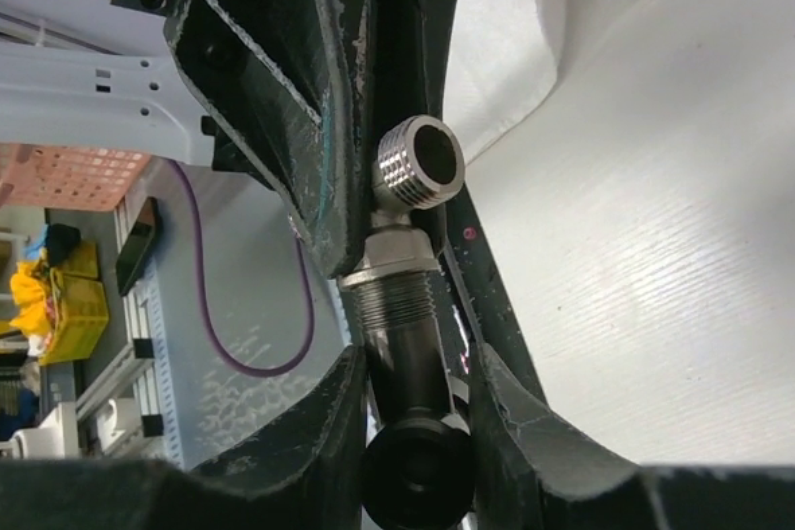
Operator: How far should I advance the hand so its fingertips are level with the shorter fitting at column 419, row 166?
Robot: ~1.9 cm
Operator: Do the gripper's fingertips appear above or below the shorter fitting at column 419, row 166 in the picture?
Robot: below
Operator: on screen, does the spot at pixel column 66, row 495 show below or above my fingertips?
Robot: below
